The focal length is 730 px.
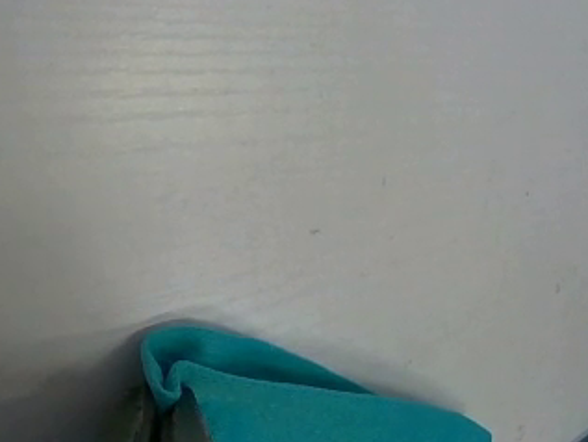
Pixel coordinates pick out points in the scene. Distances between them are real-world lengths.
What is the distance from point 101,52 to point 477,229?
5.25 inches

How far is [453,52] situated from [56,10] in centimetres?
11.5

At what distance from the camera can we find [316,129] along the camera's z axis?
0.568ft

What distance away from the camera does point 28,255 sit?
12.5 cm

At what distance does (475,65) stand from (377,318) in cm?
7.4

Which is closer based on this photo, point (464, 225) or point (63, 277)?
point (63, 277)

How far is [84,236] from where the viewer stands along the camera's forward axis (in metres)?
0.133

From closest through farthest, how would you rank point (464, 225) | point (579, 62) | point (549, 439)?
point (464, 225), point (579, 62), point (549, 439)

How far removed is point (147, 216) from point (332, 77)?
0.192ft

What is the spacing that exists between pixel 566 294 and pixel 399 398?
0.094 metres

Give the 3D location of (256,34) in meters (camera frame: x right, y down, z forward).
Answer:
(-0.008, -0.038, 0.157)

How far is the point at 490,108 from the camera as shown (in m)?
0.222

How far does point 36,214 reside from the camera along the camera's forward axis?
12.6 centimetres

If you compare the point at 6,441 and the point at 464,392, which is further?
the point at 464,392

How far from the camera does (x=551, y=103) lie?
0.245 m

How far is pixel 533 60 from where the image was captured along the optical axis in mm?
234

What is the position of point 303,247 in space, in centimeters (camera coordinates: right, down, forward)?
(0.2, 0.7, 17.5)

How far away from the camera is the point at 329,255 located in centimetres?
18.2

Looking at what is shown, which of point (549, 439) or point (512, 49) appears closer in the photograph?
point (512, 49)

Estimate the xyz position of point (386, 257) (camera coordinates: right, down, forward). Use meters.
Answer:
(0.024, 0.010, 0.197)

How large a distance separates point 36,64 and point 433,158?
4.55 inches

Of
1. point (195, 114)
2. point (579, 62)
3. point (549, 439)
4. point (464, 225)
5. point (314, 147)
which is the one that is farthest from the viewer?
point (549, 439)

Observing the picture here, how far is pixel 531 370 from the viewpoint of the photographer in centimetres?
26.3
